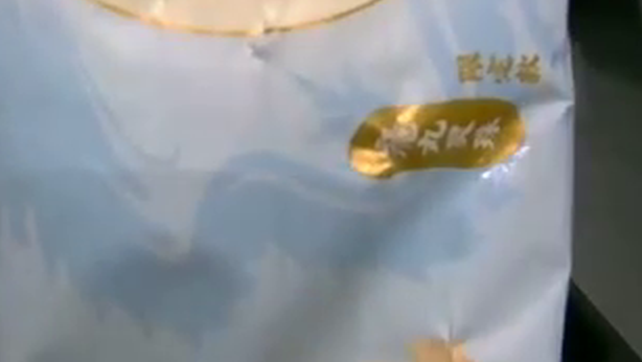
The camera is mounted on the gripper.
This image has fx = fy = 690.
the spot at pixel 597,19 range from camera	175.8 centimeters
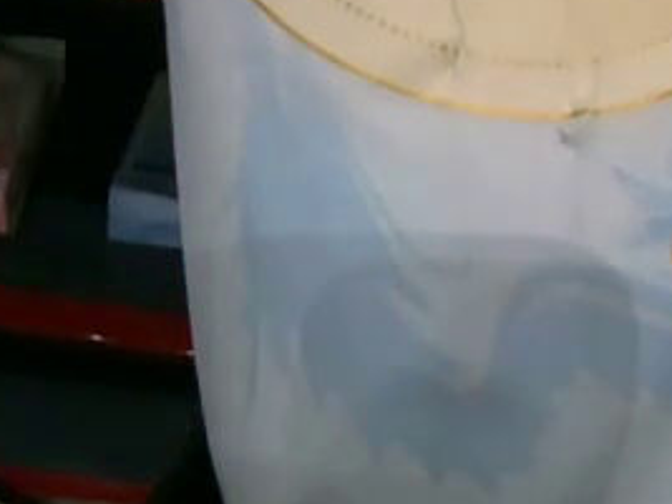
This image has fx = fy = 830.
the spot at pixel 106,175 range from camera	83.5 centimeters
